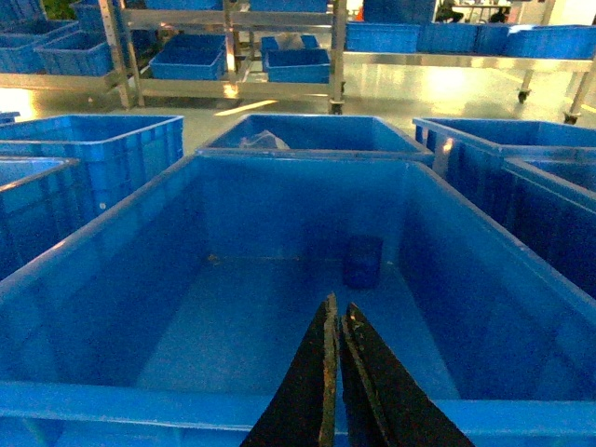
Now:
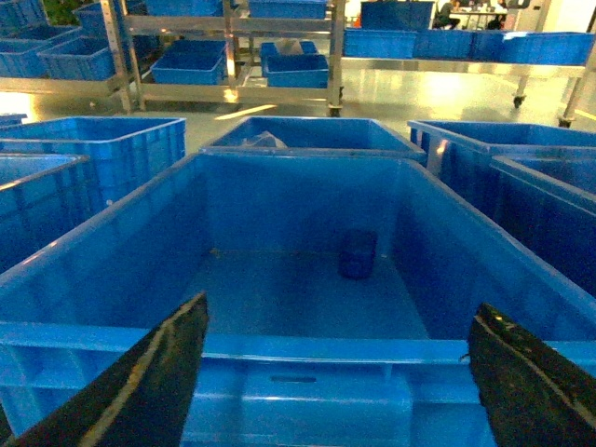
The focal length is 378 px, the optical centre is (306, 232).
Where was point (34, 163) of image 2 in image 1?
[19, 168]
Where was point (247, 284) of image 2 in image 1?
[246, 295]
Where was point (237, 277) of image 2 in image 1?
[235, 287]
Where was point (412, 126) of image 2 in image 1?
[417, 123]
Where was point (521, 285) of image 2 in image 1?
[551, 314]
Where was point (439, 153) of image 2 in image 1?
[445, 151]
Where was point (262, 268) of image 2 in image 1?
[261, 277]
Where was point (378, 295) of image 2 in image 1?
[385, 307]
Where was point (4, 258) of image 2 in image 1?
out of view
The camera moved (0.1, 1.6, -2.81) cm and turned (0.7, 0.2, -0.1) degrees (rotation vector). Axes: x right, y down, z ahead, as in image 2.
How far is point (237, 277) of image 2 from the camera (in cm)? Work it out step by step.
In image 1: (235, 287)
Lens distortion: small
Corrected for the turn = (235, 287) rotated by (-0.7, -0.2, 0.1) degrees = (233, 292)
Disparity in y = 292 - 277 = 15 px
Pixels from centre = 292 - 232 = 60 px
Depth = (focal length × move down - pixels from centre × move ahead) / disparity = (378 × 1.6 - 60 × (-2.81)) / 15 = (604.8 - (-168.6)) / 15 = 773.4 / 15 = 51.6 cm
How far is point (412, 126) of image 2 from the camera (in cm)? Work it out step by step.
In image 1: (417, 123)
Lens distortion: small
Corrected for the turn = (417, 123) rotated by (-0.7, -0.2, 0.1) degrees = (415, 128)
Disparity in x = 415 - 412 = 3 px, too small to triangulate
Depth ≈ 94.2 cm
